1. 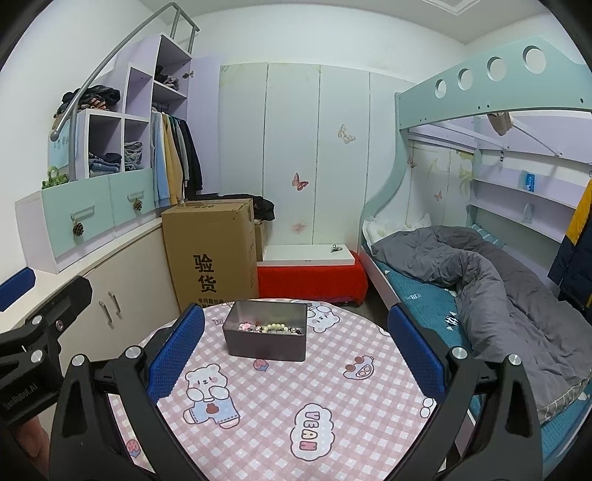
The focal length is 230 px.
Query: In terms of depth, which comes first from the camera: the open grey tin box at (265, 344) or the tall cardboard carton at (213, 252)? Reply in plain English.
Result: Pretty sure it's the open grey tin box.
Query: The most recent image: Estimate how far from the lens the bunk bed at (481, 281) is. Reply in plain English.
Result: I'd say 2.4 feet.
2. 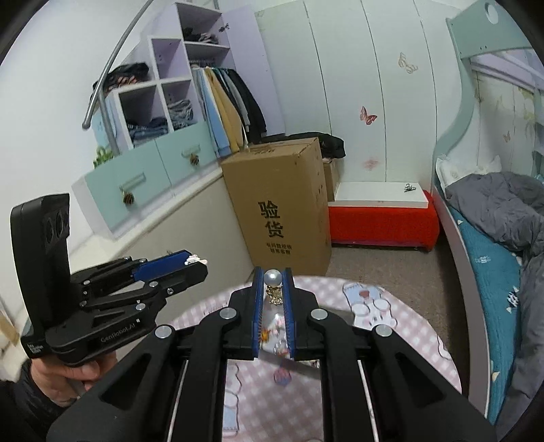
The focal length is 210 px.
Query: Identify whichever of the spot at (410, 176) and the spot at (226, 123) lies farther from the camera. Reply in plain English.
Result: Looks like the spot at (410, 176).
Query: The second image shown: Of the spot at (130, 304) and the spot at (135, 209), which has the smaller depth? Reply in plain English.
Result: The spot at (130, 304) is nearer.
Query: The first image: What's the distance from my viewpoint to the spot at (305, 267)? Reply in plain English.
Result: About 5.0 feet from the camera.
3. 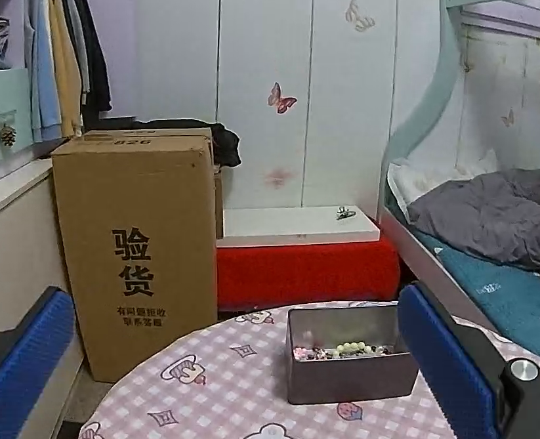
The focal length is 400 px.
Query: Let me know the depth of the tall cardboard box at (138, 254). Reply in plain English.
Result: Its depth is about 3.6 feet.
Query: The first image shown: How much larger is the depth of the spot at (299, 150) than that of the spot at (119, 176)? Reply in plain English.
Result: Close to 2.7 feet.
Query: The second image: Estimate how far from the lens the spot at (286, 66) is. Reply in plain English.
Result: 3.9 feet or so.
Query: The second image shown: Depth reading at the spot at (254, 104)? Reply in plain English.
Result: That's 4.2 feet.
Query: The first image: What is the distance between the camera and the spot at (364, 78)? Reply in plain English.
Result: It's about 4.5 feet away.
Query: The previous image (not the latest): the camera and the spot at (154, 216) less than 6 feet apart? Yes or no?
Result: yes
